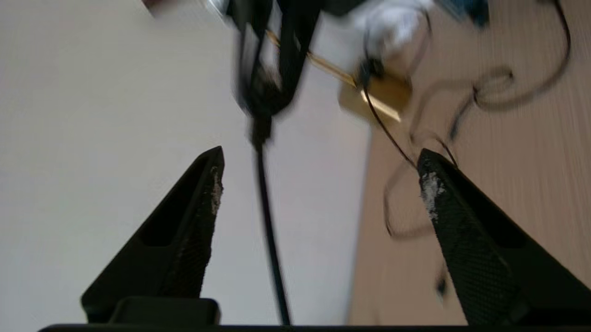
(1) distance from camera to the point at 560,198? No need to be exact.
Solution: ~34 centimetres
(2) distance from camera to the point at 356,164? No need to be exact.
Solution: ~65 centimetres
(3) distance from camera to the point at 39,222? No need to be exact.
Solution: ~38 centimetres
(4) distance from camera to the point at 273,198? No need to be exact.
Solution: ~53 centimetres
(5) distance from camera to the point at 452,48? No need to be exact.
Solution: ~59 centimetres
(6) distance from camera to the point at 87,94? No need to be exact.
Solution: ~45 centimetres
